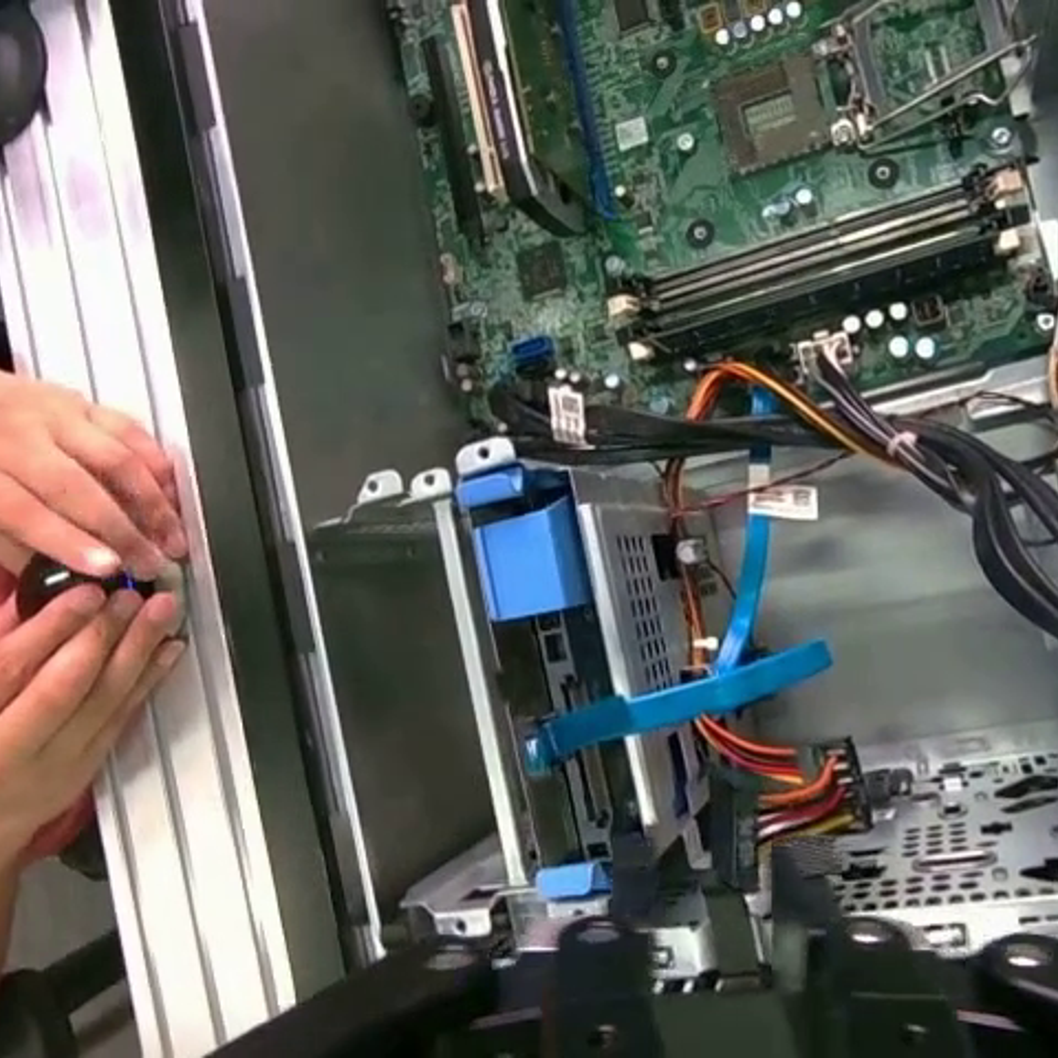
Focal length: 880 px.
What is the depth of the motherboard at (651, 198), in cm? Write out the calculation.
Real size ≈ 25.0 cm
Edges: (433, 214), (1022, 172)
Apparent size = √((1022 − 433)² + (214 − 172)²) = 590 px
Distance = focal length × real size / apparent size = 880 × 25.0 / 590 = 37.3 cm
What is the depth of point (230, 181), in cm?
24.8
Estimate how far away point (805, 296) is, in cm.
32.8
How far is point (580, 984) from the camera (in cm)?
9.9
